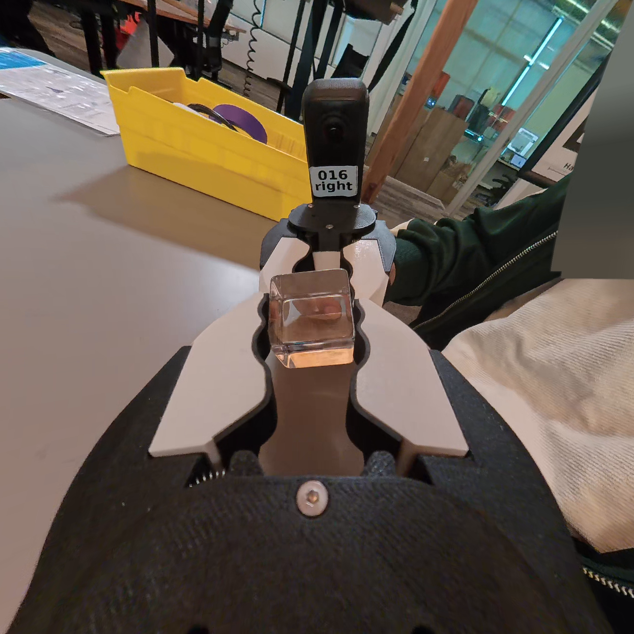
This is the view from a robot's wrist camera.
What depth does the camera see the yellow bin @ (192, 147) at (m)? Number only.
0.359

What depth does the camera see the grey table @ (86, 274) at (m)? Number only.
0.243

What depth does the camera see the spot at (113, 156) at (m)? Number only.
0.394

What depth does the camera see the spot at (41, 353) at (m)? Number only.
0.188

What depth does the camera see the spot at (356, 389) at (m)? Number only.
0.077

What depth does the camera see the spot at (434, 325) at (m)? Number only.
0.393

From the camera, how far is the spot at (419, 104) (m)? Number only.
2.300

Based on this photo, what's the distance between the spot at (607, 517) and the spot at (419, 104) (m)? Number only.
2.984

